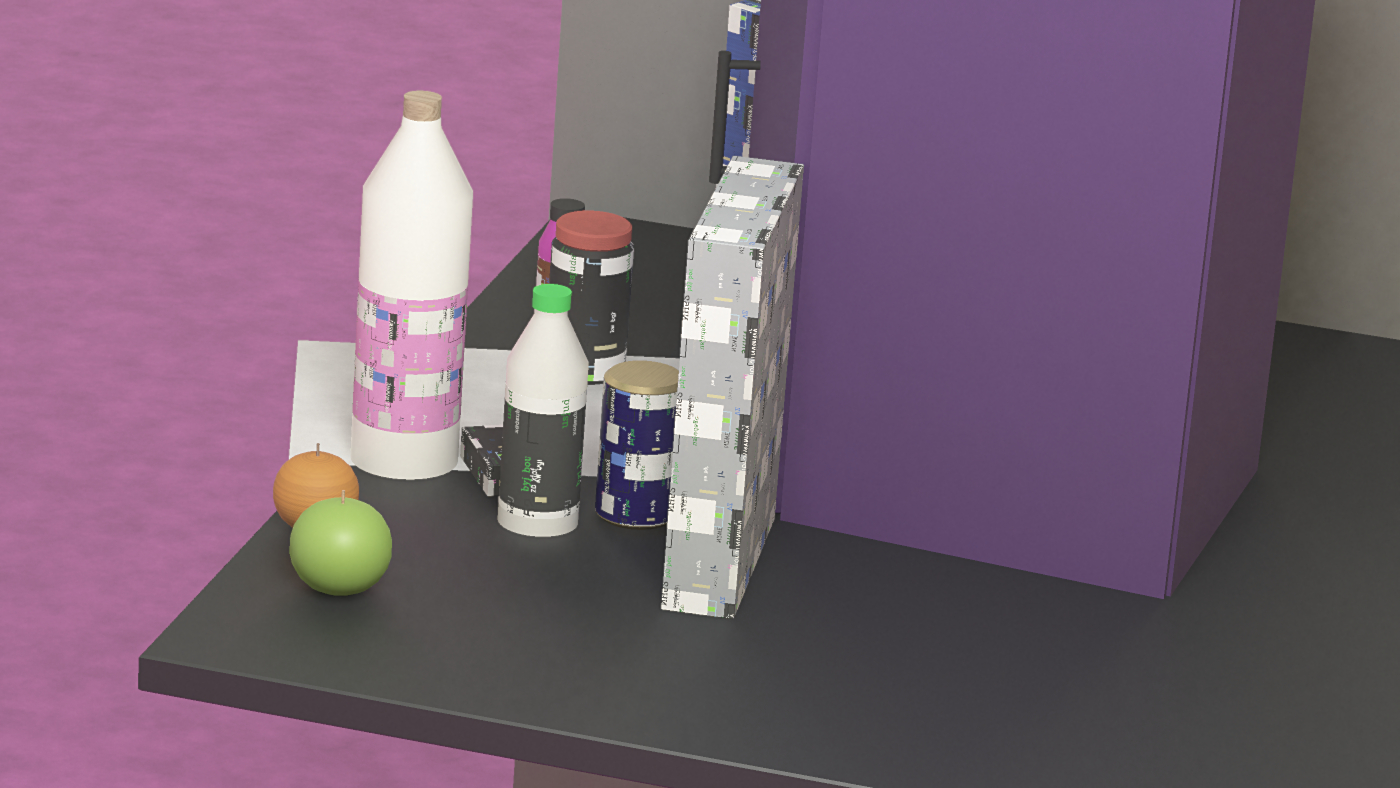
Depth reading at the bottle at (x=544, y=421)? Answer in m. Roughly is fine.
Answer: 3.7 m
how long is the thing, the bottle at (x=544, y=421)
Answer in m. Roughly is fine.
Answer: 0.2 m
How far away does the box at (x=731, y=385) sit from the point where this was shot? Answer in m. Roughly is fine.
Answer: 3.6 m
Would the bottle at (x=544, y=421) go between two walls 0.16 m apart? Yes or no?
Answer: yes
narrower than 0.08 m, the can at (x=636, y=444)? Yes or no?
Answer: yes
